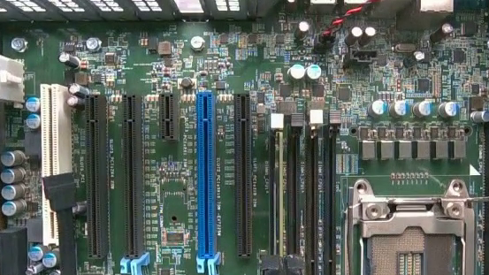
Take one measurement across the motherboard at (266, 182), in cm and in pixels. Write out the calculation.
Actual span ≈ 26.4 cm
Endpoints: (25, 191), (484, 174)
Span in the image = sqrt((484 - 25)^2 + (191 - 174)^2) = 459 px
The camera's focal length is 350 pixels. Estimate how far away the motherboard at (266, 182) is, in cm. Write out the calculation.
Depth = focal length * actual span / span in the image = 350 * 26.4 / 459 = 20.1 cm
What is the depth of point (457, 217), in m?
0.196
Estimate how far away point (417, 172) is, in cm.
20.0
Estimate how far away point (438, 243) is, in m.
0.199
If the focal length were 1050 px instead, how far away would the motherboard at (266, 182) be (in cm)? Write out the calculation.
Depth = focal length * actual span / span in the image = 1050 * 26.4 / 459 = 60.4 cm
